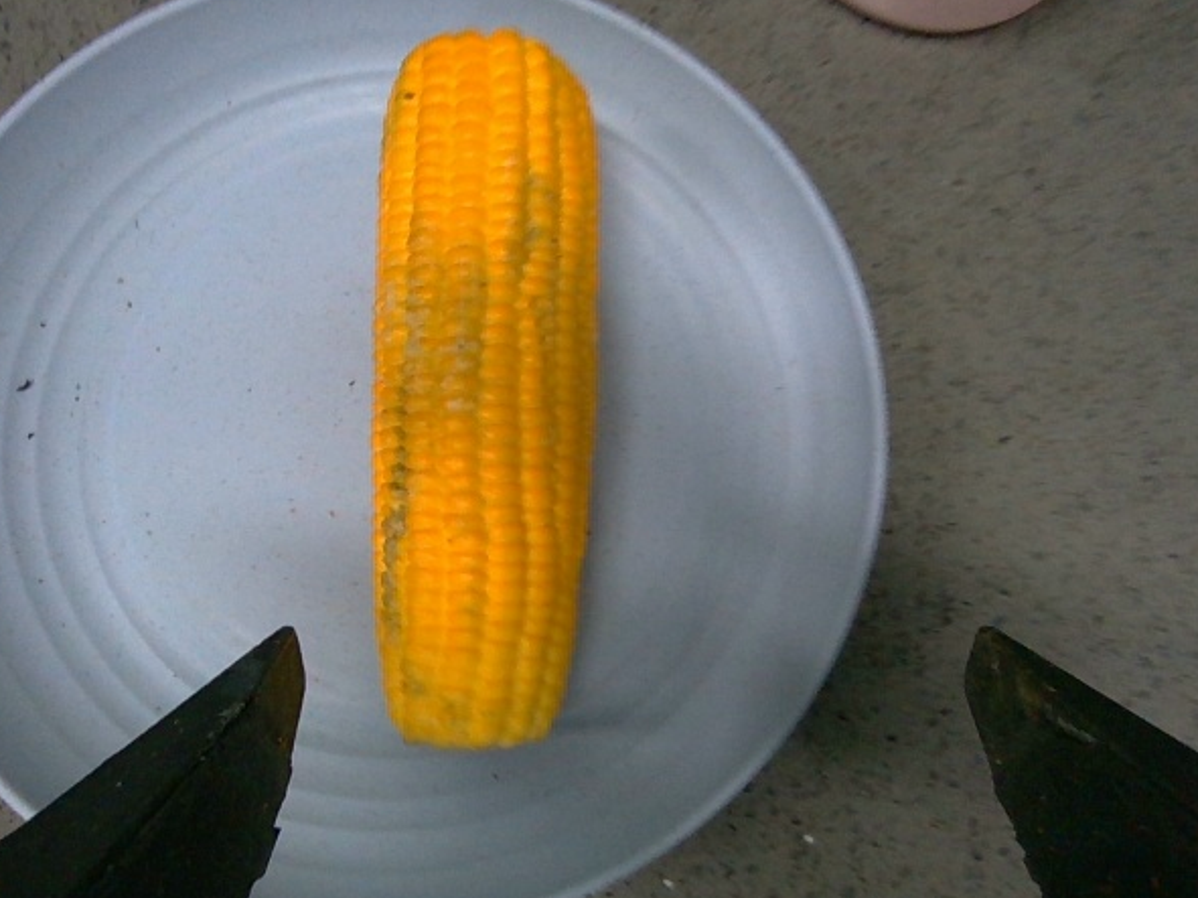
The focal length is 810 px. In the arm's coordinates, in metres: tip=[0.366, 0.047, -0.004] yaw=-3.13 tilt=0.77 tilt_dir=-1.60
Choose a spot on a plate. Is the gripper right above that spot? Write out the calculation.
Plate: pixel (140, 266)
Where the gripper would land: (577, 656)
Gap right in the image ~ -0.108 m
Gap up in the image ~ 0.093 m
Image right, in the arm's axes = (cos(yaw), sin(yaw)) = (cos(-3.13), sin(-3.13)) = (-1.000, -0.012)
Image up, in the arm's axes = (-sin(yaw), cos(yaw)) = (0.012, -1.000)
Move = gap right * image right + gap up * image up = -0.108 * (-1.000, -0.012) + 0.093 * (0.012, -1.000) = (0.109, -0.092) m
New position = tip + move = (0.366, 0.047) + (0.109, -0.092) = (0.475, -0.045) m
Length of the move = sqrt(0.109**2 + (-0.092)**2) = 0.143 m
Lined up (within 0.02 m)? 0.143 >= 0.02, so no
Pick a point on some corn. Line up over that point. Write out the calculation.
Corn: pixel (487, 205)
Where the gripper would land: (577, 656)
Gap right in the image ~ -0.020 m
Gap up in the image ~ 0.084 m
Image right, in the arm's axes = (cos(yaw), sin(yaw)) = (cos(-3.13), sin(-3.13)) = (-1.000, -0.012)
Image up, in the arm's axes = (-sin(yaw), cos(yaw)) = (0.012, -1.000)
Move = gap right * image right + gap up * image up = -0.020 * (-1.000, -0.012) + 0.084 * (0.012, -1.000) = (0.021, -0.084) m
New position = tip + move = (0.366, 0.047) + (0.021, -0.084) = (0.387, -0.037) m
Length of the move = sqrt(0.021**2 + (-0.084)**2) = 0.087 m
Already lined up (within 0.02 m)? 0.087 >= 0.02, so no
